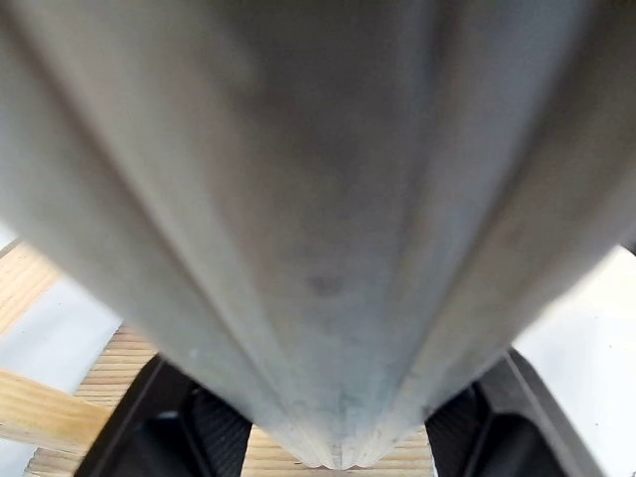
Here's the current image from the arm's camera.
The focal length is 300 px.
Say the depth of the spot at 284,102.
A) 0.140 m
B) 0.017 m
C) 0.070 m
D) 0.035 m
D)
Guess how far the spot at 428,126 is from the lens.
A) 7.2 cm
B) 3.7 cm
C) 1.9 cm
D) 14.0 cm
B)
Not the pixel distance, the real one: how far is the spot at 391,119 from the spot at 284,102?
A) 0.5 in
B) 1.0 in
A)
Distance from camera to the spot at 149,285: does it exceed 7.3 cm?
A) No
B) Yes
A)
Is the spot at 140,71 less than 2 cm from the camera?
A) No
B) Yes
A)
